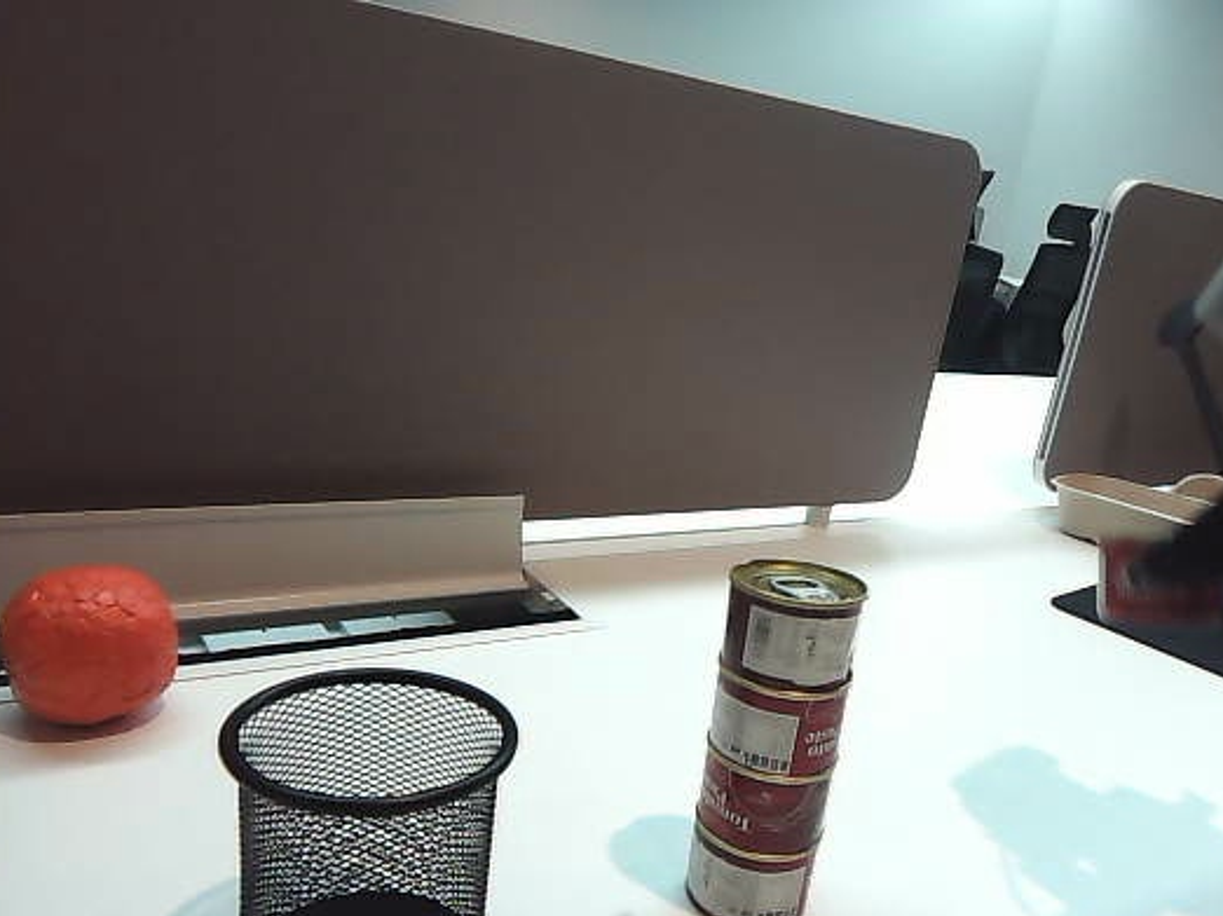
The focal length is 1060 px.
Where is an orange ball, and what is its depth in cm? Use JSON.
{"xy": [87, 638], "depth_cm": 46.1}
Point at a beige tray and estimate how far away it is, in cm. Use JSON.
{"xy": [1132, 497], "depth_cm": 111.5}
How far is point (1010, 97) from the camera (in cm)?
406.5
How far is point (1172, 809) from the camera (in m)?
0.58
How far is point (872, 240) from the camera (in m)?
0.87
